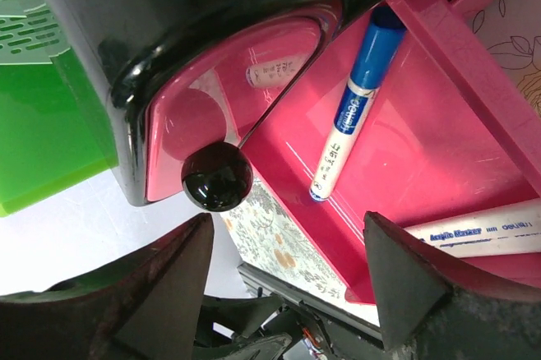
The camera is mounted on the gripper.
Do you need to move left to be aligned with the marker seen at (386, 30)? (Y/N)
N

Along the gripper's pointing direction, would the marker seen at (386, 30) lie beyond a 9 centimetres advance? (Y/N)
N

